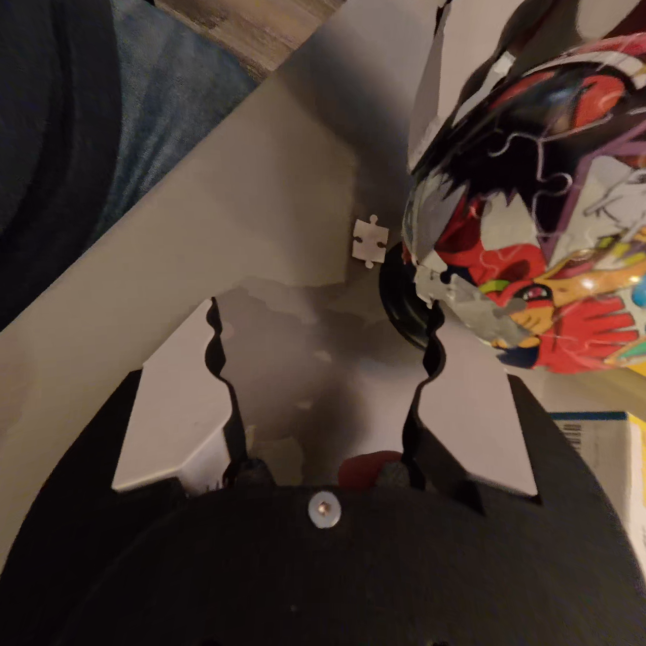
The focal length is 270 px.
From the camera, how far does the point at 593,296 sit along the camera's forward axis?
76mm

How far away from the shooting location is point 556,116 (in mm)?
74

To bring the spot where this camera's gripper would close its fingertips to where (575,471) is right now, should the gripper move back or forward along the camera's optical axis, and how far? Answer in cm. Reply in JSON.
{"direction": "back", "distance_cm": 9.3}

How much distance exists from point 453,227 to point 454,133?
41mm

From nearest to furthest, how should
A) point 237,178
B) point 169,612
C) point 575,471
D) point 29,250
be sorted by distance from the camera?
1. point 169,612
2. point 575,471
3. point 29,250
4. point 237,178

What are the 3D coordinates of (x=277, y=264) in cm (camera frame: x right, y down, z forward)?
(-2.9, -3.8, 17.4)

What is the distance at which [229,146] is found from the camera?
0.627ft

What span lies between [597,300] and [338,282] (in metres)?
0.127

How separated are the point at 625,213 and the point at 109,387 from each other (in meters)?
0.198

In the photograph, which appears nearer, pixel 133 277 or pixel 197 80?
pixel 133 277

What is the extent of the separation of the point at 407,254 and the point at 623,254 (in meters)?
0.068

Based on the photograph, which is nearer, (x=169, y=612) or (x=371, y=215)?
(x=169, y=612)

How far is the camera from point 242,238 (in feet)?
0.569

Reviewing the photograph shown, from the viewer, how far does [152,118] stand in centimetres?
19.4

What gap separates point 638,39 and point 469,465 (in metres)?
0.120

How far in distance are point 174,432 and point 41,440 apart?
0.340 feet

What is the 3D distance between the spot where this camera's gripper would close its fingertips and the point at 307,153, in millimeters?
129

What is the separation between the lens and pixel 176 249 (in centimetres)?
16.0

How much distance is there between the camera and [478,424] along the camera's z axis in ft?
0.228

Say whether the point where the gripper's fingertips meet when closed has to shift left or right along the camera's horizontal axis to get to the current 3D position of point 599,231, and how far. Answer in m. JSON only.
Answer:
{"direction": "right", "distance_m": 0.071}

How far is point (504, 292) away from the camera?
0.284 feet

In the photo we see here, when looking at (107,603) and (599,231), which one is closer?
(107,603)

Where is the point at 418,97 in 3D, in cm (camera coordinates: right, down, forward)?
(3.9, -9.2, 11.1)

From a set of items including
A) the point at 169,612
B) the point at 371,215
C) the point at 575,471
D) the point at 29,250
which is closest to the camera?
the point at 169,612

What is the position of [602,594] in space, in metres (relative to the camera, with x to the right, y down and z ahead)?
(0.045, 0.044, 0.044)

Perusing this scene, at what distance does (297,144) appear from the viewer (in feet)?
0.684

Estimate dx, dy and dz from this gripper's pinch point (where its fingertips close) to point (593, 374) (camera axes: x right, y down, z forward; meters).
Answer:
(0.216, 0.056, 0.064)
